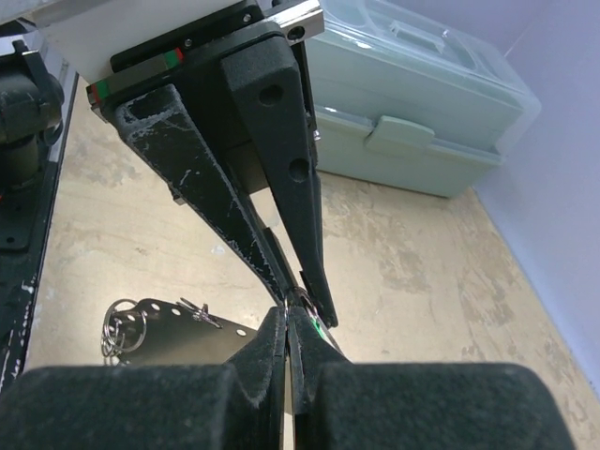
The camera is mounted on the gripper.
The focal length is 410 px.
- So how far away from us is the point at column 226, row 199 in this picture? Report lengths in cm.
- The depth is 14.8 cm.
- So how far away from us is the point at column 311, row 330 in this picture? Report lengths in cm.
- The depth is 10.9 cm.
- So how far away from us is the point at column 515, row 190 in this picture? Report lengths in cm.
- The depth is 76.4 cm.
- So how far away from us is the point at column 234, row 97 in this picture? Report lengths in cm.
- The depth is 12.2 cm.
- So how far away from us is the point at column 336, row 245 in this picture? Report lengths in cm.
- The depth is 56.8 cm.
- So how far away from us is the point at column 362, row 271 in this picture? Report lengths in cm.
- The depth is 55.5 cm.
